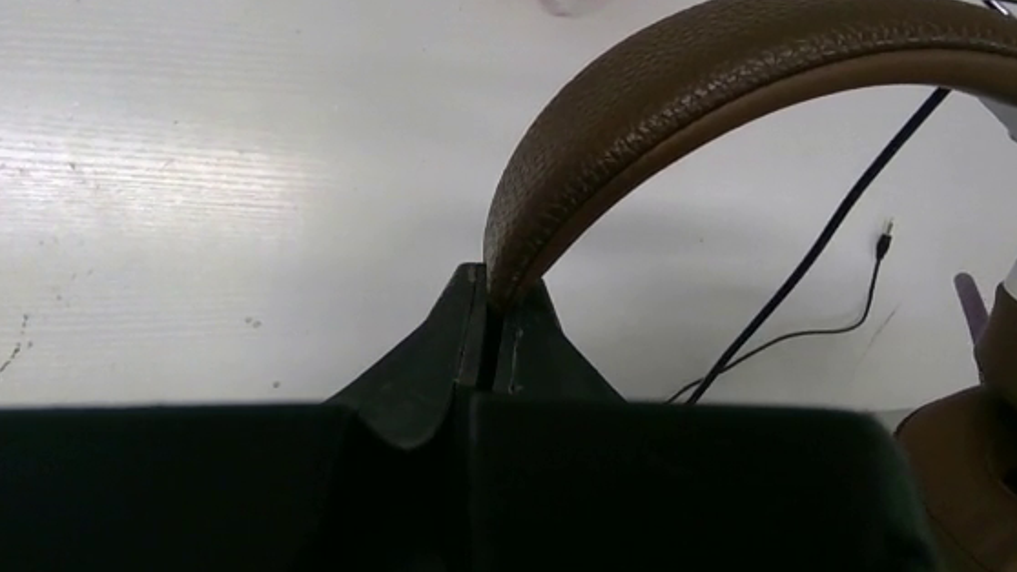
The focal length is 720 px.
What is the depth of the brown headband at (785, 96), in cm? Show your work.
Real size ≈ 8.2 cm
Edge pixels: (497, 192), (1014, 20)
Apparent size = √((1014 − 497)² + (192 − 20)²) = 545 px
Distance = focal length × real size / apparent size = 720 × 8.2 / 545 = 10.8 cm
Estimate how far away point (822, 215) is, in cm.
56.1
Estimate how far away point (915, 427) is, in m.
0.18
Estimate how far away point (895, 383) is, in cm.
57.8
